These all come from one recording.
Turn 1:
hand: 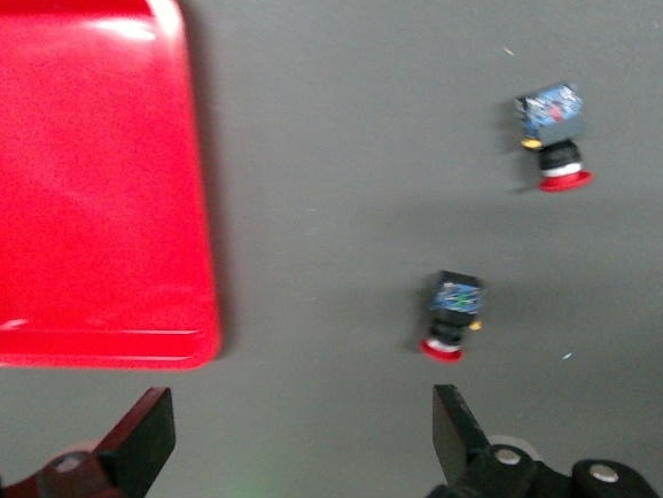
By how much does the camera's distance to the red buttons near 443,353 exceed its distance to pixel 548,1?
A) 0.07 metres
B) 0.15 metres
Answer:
A
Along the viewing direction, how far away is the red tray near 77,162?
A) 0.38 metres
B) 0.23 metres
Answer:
A
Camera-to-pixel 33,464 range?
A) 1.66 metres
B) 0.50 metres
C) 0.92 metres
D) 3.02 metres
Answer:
B
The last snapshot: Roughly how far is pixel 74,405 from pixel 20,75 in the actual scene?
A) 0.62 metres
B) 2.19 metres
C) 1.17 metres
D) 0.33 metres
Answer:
D
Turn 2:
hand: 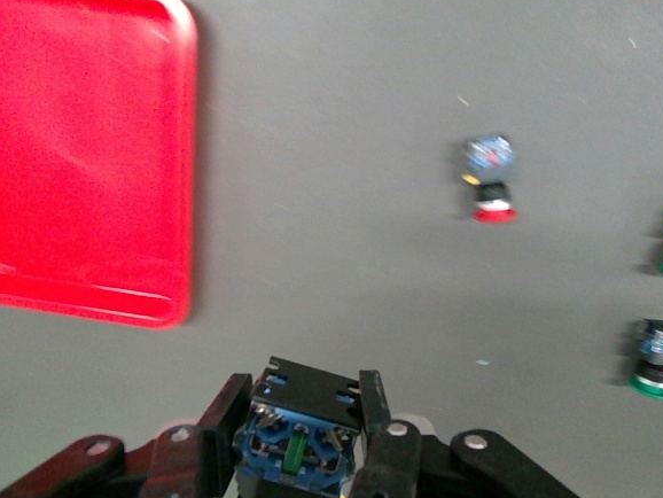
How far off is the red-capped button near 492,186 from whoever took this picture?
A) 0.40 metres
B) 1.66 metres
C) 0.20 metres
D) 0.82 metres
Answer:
A
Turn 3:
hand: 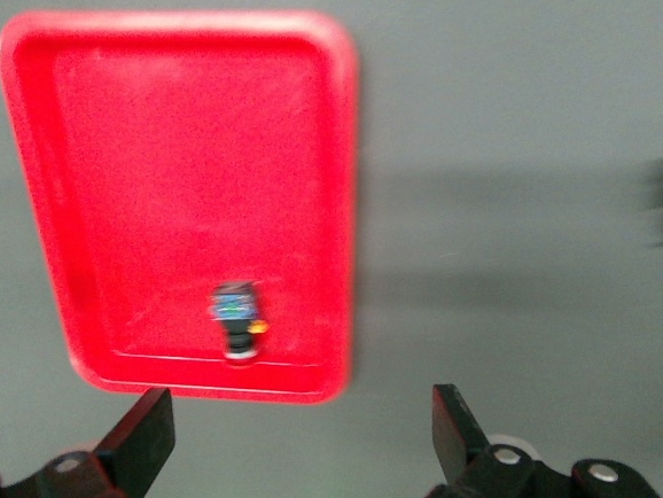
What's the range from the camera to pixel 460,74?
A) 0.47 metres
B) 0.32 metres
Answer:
B
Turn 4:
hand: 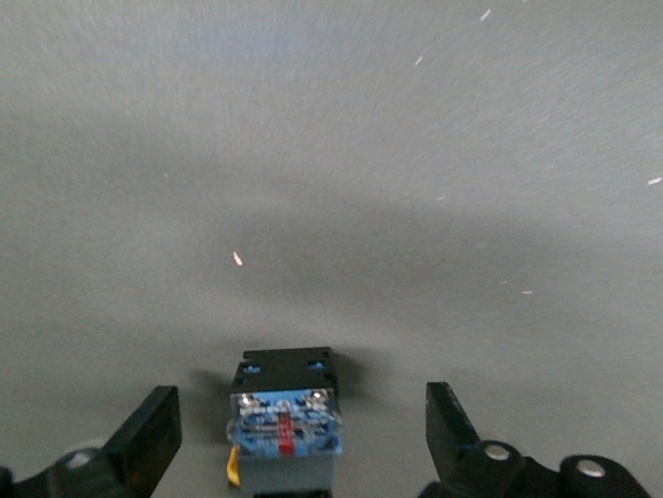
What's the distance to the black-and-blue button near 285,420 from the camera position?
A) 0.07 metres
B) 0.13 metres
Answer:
B
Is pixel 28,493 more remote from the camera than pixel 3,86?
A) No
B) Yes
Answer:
A
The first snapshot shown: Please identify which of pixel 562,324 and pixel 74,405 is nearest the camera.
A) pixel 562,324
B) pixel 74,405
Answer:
A
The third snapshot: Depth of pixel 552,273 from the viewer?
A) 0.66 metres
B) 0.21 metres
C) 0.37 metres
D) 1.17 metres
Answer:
C
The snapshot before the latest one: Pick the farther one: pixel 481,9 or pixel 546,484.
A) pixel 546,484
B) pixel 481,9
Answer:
B
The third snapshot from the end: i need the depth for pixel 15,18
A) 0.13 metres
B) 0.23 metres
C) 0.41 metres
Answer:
C
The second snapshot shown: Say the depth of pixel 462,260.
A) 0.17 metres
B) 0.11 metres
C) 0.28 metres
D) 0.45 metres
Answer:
D
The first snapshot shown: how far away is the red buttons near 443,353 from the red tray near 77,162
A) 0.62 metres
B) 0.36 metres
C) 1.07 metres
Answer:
B
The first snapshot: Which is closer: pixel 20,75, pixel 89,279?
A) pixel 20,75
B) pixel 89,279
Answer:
A
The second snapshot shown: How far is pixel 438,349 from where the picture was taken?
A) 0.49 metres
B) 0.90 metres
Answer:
A
